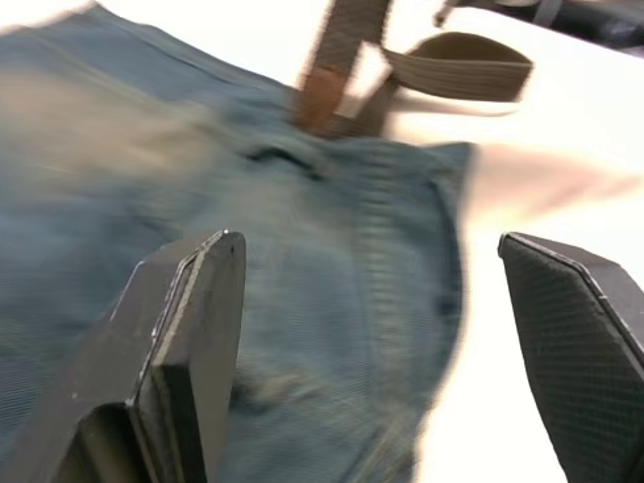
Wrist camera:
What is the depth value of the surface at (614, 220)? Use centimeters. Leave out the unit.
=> 33.1
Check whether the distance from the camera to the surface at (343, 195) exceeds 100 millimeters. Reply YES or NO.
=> YES
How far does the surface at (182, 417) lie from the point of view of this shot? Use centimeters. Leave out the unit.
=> 6.1
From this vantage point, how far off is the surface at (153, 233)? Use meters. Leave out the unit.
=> 0.237
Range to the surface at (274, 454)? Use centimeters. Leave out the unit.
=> 17.0
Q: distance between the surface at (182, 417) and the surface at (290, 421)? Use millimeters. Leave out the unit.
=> 126
